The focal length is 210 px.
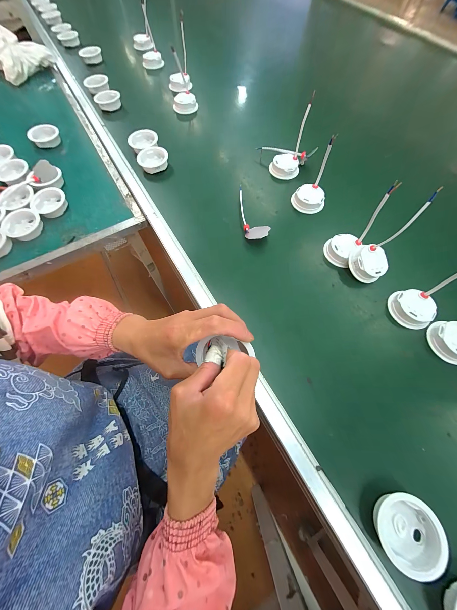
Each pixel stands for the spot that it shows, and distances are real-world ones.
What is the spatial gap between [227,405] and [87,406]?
19.1 cm

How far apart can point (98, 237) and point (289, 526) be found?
1156 millimetres

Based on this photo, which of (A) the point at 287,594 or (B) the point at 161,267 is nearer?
(A) the point at 287,594

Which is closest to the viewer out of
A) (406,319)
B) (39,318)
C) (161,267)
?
(39,318)

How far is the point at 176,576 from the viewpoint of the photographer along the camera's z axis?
183mm

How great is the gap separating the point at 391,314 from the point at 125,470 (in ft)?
1.54

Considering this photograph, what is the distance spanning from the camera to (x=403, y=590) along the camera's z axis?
248mm

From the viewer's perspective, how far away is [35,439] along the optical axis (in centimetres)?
19.3

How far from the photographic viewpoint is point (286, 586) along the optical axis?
0.40 meters

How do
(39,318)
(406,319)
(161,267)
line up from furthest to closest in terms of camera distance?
(161,267) > (406,319) > (39,318)

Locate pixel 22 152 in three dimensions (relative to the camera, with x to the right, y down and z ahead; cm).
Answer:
(-52.2, -38.7, 54.2)

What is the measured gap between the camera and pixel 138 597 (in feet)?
0.62

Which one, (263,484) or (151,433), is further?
(263,484)

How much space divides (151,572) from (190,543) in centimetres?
3.8

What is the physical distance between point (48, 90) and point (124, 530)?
1.14 metres

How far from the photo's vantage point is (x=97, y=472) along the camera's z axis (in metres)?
0.22

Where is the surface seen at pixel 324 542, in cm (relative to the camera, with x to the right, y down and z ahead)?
(30.4, 74.8, 67.4)

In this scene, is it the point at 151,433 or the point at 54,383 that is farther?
the point at 151,433

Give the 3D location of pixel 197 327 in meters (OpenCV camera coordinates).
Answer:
(-0.033, 0.024, 0.228)

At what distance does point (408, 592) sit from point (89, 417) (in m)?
0.43

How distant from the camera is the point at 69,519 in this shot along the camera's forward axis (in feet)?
0.60

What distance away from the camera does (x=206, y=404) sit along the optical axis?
185 mm

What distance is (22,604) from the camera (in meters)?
0.14
